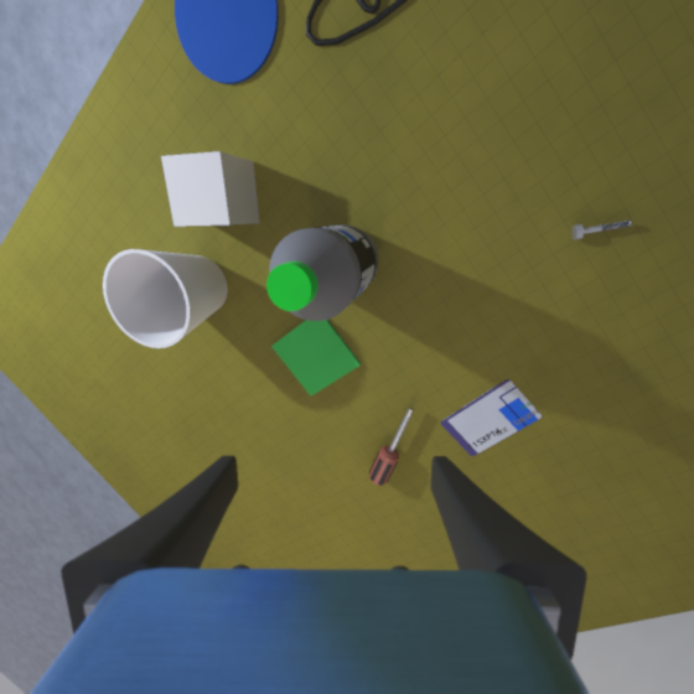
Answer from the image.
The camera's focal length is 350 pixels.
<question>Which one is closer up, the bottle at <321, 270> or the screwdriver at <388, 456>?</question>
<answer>The bottle</answer>
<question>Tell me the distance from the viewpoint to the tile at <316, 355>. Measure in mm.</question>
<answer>Roughly 389mm</answer>
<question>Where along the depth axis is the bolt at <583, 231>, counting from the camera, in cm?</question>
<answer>Roughly 28.3cm</answer>
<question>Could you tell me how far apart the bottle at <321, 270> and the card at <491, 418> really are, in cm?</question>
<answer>Roughly 24.9cm</answer>
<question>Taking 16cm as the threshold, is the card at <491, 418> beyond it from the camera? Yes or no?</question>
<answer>Yes</answer>
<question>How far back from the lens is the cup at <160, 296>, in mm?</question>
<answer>Roughly 382mm</answer>
